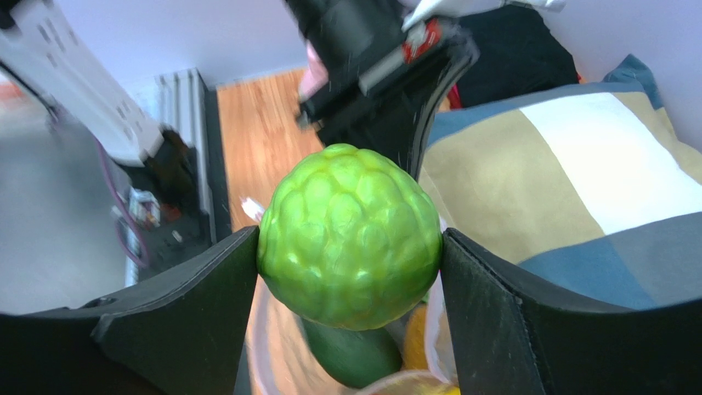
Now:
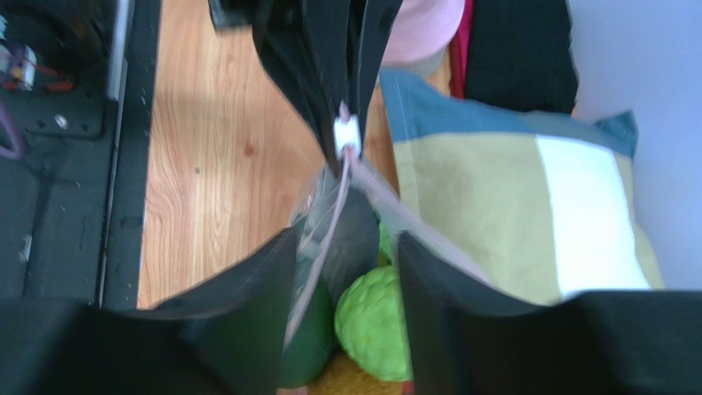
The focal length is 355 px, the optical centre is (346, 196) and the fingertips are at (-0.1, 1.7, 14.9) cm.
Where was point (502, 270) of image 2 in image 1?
[526, 221]
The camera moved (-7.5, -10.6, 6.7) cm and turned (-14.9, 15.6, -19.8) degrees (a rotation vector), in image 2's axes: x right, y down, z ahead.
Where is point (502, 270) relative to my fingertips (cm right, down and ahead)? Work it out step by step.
Same point in image 1: (526, 221)
Lens distortion: small
Without the rotation = (526, 221) rotated by (14.9, -15.6, 19.8) degrees = (416, 170)
Shift in y = 170 - 270 = -100 px
Pixels from centre = 170 - 196 = -26 px
Depth = (focal length * move down - pixels from centre * move ahead) / shift = (355 * (-10.6) - (-26) * 6.7) / (-100) = (-3763 - (-174.2)) / (-100) = -3588.8 / (-100) = 35.9 cm
Right of the camera = (x - centre x) * depth / focal length = (502 - 346) * 35.9 / 355 = 15.8 cm
Down from the camera = (y - centre y) * depth / focal length = (270 - 196) * 35.9 / 355 = 7.5 cm
Offset = (right, down, depth) - fingertips = (15.8, 7.5, 35.9) - (-0.1, 1.7, 14.9) = (15.9, 5.8, 21.0) cm
Is that point where the fingertips would close? no
